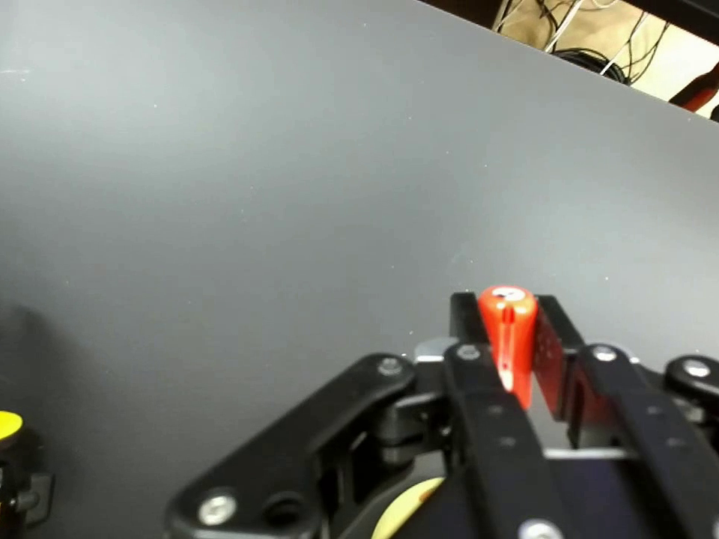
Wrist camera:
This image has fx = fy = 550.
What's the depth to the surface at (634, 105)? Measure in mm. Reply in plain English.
Roughly 339 millimeters from the viewpoint.
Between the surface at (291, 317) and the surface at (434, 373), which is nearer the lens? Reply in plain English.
It's the surface at (434, 373).
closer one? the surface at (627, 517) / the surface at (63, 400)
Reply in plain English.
The surface at (627, 517), I think.
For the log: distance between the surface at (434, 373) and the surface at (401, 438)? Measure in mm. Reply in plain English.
Roughly 17 millimeters.
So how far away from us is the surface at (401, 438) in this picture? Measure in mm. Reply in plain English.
119 millimeters.
